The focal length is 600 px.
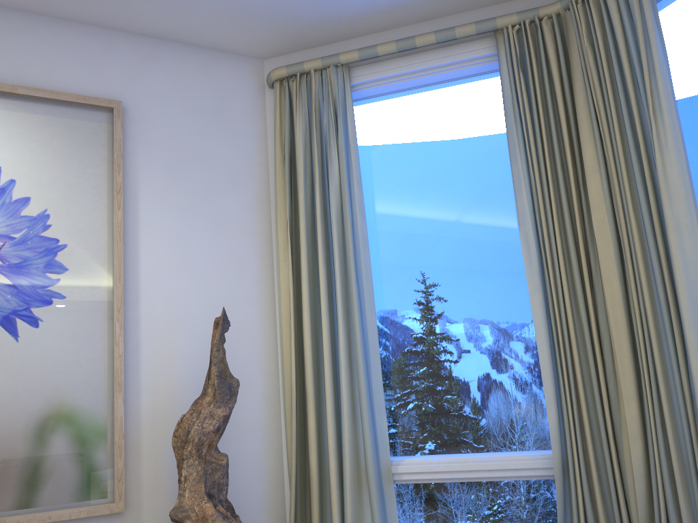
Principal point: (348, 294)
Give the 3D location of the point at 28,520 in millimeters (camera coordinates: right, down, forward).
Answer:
(-989, 701, 1866)

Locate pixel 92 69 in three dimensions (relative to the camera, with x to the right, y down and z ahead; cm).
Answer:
(-95, -83, 224)

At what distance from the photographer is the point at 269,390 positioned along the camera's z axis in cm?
232

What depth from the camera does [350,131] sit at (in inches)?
93.2

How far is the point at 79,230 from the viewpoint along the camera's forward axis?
6.91ft

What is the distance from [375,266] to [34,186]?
1.25m

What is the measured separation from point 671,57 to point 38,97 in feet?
7.00

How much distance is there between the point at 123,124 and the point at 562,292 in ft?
5.59

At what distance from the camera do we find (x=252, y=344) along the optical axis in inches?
91.5

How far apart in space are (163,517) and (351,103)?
1682 millimetres

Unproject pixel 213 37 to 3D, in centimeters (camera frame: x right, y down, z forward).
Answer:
(-54, -102, 240)

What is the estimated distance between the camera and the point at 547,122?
2.17 meters

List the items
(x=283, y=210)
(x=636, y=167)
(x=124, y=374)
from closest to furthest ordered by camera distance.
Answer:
(x=636, y=167) < (x=124, y=374) < (x=283, y=210)

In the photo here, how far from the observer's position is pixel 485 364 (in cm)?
221

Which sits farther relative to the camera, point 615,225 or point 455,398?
point 455,398

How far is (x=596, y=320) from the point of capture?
2053mm

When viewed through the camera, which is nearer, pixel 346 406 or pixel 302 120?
pixel 346 406

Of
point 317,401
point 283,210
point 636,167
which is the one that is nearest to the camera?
point 636,167

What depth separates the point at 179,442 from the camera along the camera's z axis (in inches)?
76.9

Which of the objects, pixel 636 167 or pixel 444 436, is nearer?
pixel 636 167

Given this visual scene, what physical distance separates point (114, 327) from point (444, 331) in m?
1.18

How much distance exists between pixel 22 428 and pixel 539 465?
169cm

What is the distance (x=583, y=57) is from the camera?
2083 millimetres
